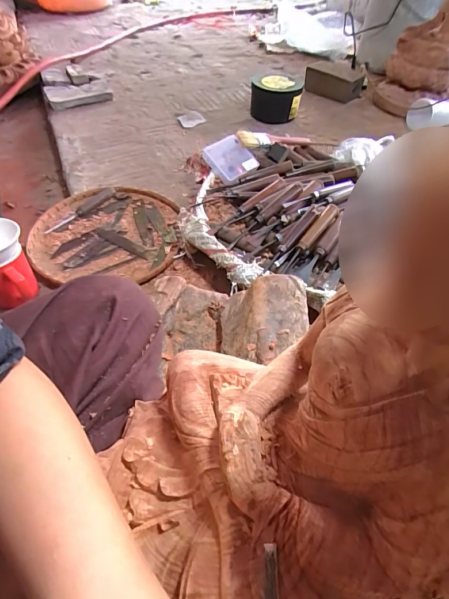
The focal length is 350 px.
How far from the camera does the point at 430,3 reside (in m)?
1.066

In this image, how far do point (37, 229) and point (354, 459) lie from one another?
703 mm

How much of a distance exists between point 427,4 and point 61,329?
143.2 cm

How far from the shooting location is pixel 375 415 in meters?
0.153

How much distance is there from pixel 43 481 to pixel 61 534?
30 mm

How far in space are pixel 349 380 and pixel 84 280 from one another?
0.895 ft

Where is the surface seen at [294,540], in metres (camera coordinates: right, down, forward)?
(0.036, 0.124, 0.178)

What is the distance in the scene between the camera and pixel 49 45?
1.726 metres

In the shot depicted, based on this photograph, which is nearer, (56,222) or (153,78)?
(56,222)

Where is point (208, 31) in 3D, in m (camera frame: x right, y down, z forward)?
(-0.080, -1.351, 1.751)

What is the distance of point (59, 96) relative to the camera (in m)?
1.083

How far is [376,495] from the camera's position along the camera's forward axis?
0.180 m

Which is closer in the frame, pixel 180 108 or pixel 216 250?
pixel 216 250

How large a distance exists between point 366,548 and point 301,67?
1379 millimetres

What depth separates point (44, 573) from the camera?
0.506ft

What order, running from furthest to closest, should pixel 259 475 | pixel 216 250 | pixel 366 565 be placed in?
pixel 216 250, pixel 259 475, pixel 366 565

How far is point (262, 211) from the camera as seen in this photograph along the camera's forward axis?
0.583m

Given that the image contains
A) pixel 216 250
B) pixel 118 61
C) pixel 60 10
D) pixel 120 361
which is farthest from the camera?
pixel 60 10

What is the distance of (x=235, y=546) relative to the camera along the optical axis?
186 mm

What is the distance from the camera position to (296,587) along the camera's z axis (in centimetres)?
17.5

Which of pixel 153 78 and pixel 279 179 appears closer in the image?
pixel 279 179

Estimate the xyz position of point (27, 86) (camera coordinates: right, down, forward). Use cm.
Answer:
(-71.8, -77.7, 126.2)

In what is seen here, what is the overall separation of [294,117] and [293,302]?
0.798 meters
